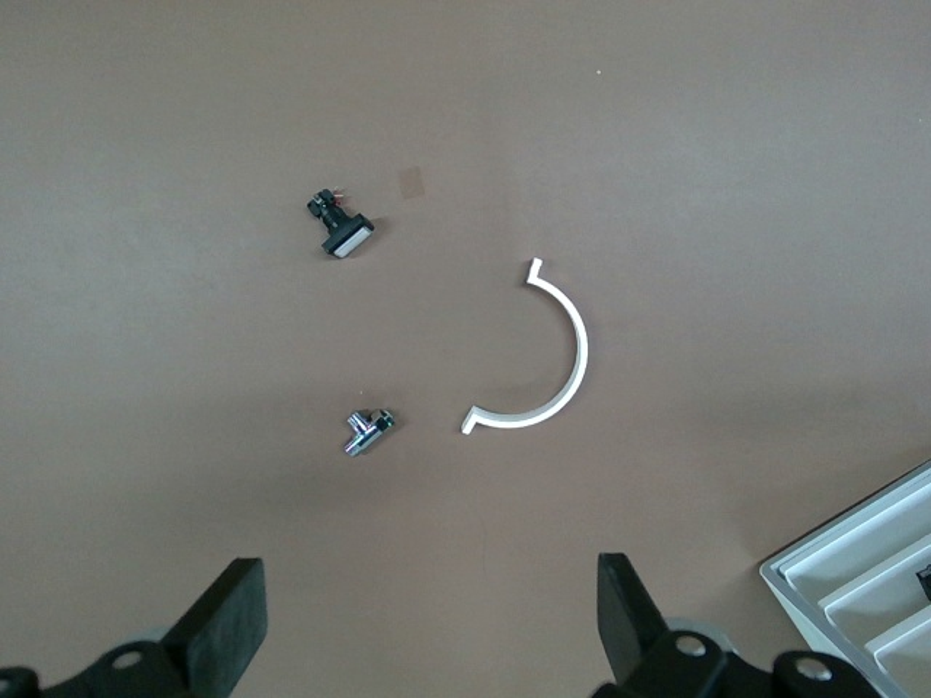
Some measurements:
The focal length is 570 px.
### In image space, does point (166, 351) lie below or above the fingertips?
Above.

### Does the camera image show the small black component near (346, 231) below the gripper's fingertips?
No.

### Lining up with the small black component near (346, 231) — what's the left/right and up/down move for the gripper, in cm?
Left: 11.1 centimetres, up: 14.8 centimetres.

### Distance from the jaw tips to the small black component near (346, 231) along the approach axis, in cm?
40.2 centimetres.

